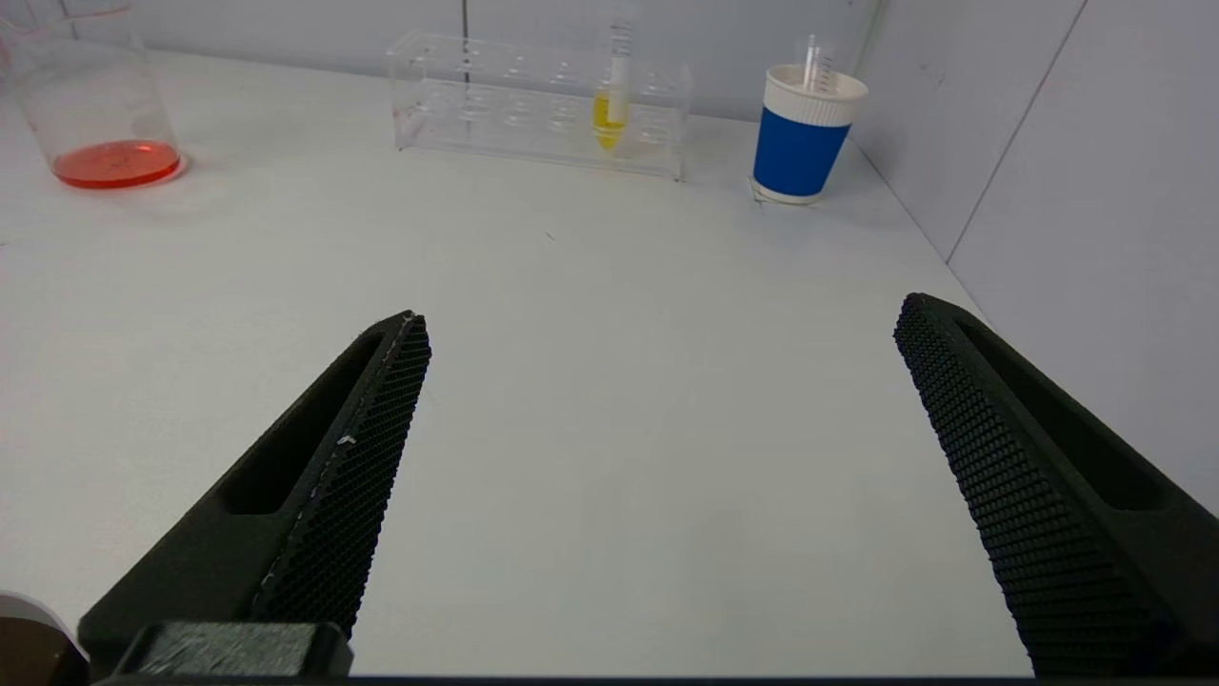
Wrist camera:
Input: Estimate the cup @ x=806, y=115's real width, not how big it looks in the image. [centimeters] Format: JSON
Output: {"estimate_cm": 6.4}
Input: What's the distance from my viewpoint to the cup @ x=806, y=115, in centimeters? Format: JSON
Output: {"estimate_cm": 45.6}
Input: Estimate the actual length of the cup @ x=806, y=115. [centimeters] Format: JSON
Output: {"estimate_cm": 9.0}
